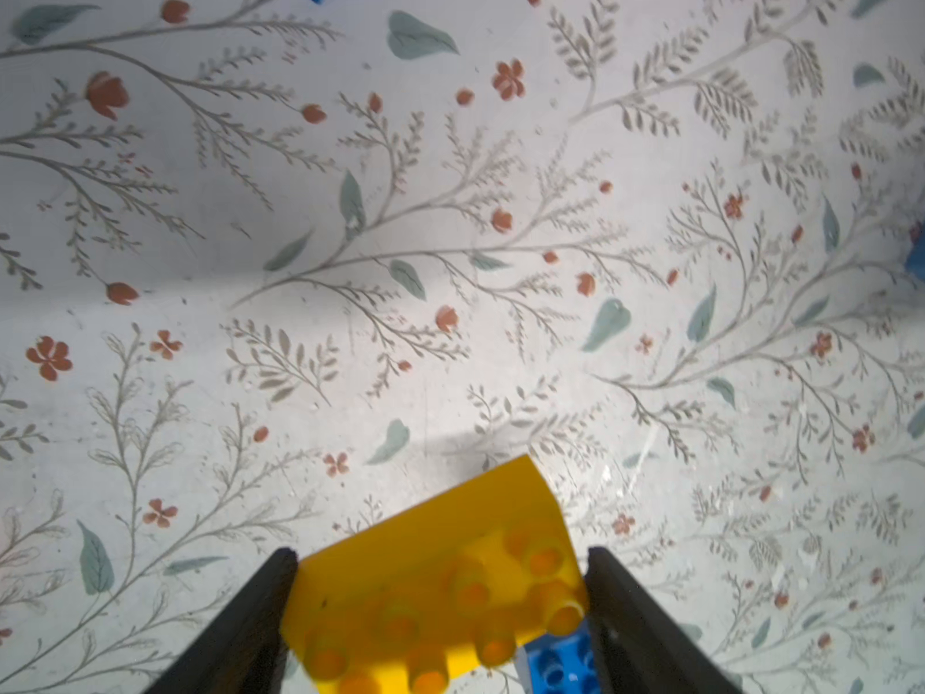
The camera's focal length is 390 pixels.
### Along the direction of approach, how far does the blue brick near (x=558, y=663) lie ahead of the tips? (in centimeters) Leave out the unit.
1.5

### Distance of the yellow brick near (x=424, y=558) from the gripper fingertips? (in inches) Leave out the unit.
0.6

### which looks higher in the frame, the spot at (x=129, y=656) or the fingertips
the fingertips

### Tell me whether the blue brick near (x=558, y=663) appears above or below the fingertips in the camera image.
below

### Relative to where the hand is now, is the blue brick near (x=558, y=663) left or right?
right

